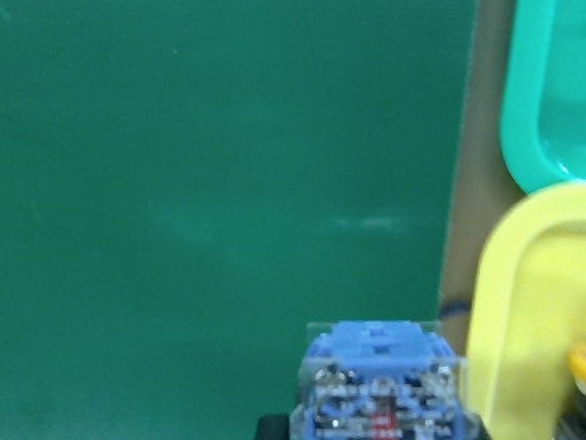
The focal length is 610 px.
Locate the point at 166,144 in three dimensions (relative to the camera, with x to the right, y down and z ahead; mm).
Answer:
(-36, -22, 178)

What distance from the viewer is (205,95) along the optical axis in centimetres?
17.6

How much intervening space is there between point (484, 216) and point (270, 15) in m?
0.137

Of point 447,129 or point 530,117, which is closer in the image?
point 447,129

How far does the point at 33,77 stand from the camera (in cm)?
17.2

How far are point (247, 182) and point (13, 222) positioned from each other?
68 millimetres

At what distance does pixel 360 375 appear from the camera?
143mm

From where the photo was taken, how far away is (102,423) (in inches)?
7.78

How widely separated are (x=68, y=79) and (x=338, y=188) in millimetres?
81

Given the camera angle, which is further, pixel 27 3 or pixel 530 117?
pixel 530 117

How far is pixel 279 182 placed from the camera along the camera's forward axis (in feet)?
0.601

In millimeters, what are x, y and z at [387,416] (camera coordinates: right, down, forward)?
(21, 44, 136)

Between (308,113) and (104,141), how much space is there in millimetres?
59

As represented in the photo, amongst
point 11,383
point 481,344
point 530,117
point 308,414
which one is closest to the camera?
point 308,414

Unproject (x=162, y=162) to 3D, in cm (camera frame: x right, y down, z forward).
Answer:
(-3.7, -1.6, 18.0)

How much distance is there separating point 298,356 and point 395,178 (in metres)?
0.065

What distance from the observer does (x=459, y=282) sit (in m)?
0.269

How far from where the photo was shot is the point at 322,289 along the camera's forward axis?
0.192 metres

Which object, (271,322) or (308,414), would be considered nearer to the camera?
(308,414)

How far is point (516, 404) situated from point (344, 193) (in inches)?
6.52

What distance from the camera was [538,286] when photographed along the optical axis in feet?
0.884

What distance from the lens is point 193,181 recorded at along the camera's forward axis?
0.596 feet

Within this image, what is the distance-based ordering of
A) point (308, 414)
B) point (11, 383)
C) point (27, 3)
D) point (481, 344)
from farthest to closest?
point (481, 344)
point (11, 383)
point (27, 3)
point (308, 414)
